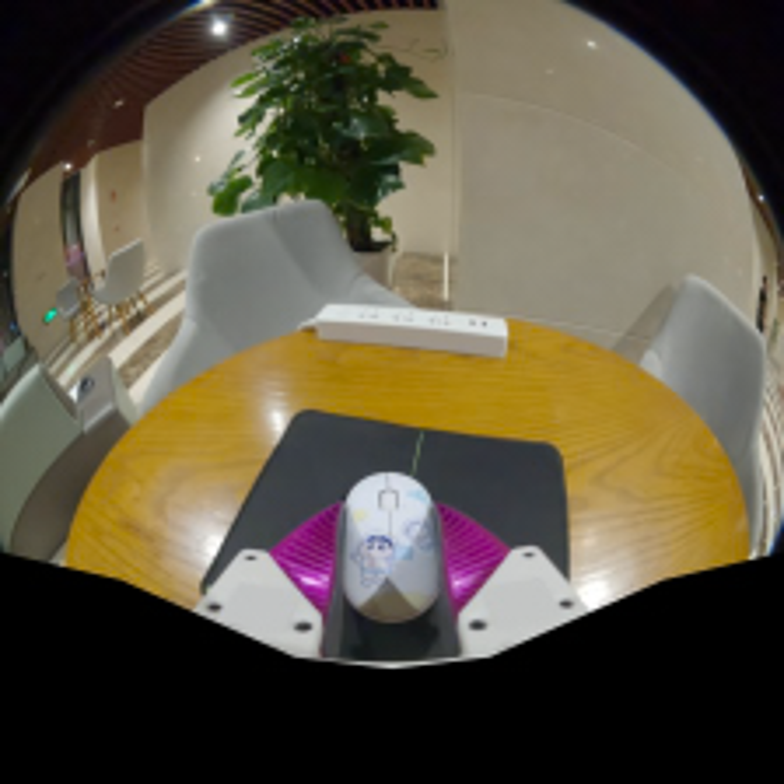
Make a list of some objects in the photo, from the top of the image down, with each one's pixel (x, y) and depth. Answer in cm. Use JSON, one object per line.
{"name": "gray chair", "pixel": [250, 281], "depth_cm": 82.3}
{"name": "white power strip", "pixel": [337, 323], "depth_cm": 36.7}
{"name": "black mouse pad", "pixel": [516, 491], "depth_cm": 21.0}

